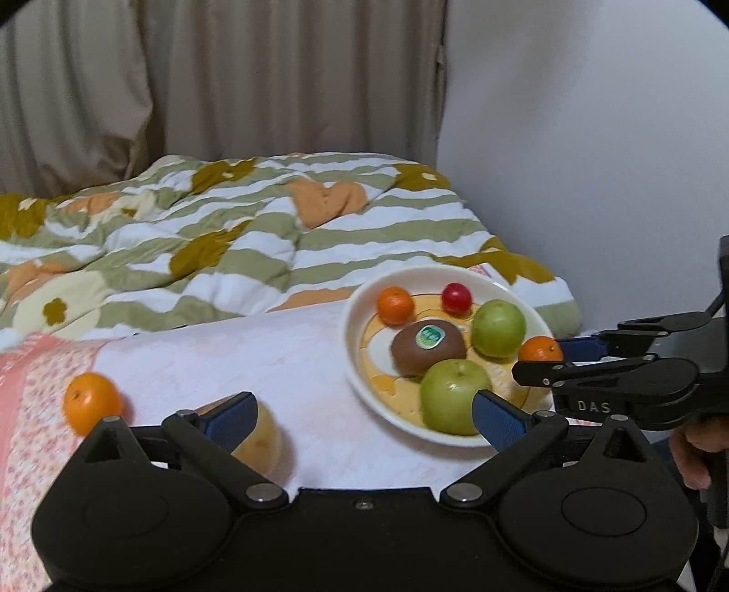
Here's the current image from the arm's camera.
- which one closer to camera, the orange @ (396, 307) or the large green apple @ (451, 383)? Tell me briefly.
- Should be the large green apple.
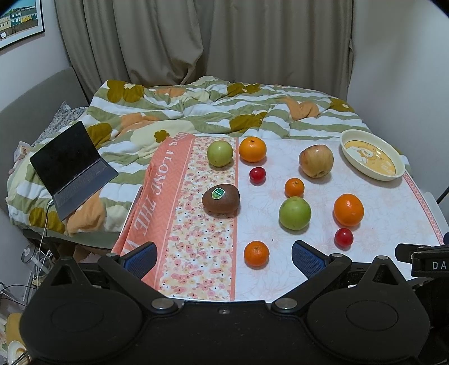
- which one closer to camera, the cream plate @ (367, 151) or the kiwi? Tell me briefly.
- Should be the kiwi.
